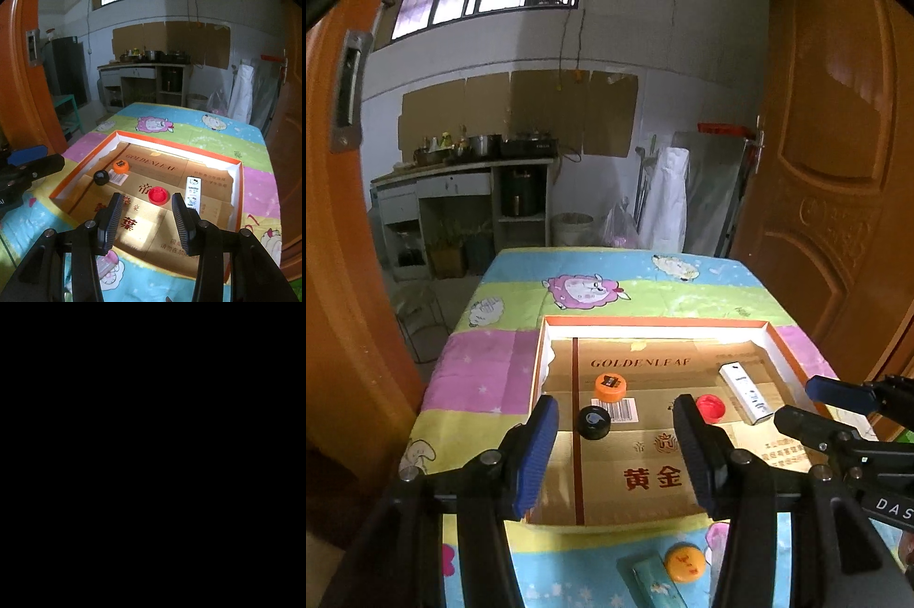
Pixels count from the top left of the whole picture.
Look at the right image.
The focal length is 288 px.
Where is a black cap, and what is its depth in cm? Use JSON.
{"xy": [594, 422], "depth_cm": 23.1}
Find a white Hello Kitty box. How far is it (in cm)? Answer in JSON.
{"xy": [744, 394], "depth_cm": 27.5}
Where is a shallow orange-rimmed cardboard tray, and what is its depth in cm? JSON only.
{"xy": [654, 322], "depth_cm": 34.2}
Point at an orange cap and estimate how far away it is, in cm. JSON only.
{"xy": [611, 386], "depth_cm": 26.5}
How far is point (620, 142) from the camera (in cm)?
175.4
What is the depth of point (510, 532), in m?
0.161
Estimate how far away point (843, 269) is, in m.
0.551
